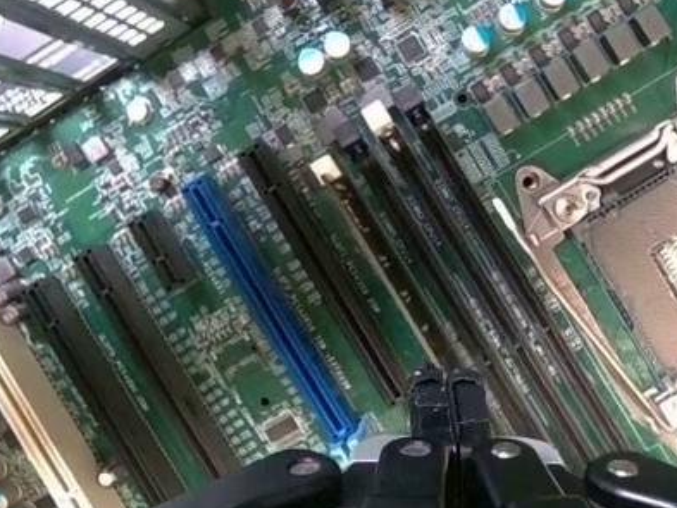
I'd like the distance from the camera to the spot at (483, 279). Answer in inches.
Roughly 8.0 in from the viewpoint.
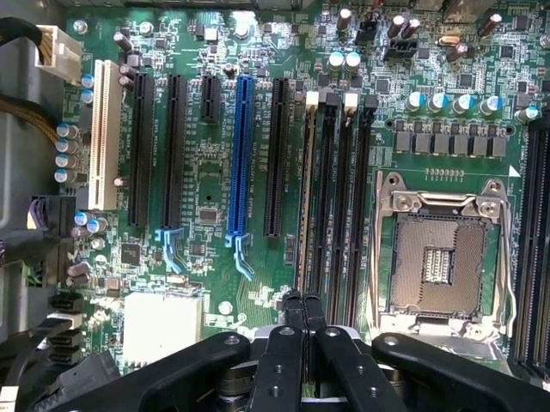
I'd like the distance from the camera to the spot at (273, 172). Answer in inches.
Roughly 7.6 in from the viewpoint.
